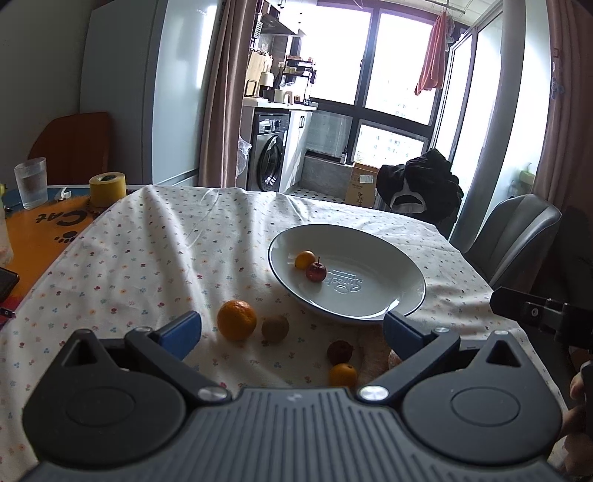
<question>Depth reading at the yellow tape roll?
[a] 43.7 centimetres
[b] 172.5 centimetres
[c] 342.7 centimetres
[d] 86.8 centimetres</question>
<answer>a</answer>
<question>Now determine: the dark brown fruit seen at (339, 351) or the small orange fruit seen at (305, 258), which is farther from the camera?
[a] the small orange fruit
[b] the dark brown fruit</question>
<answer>a</answer>
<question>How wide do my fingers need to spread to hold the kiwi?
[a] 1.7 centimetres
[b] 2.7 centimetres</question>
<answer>b</answer>
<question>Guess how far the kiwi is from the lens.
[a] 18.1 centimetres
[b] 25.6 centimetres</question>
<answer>b</answer>
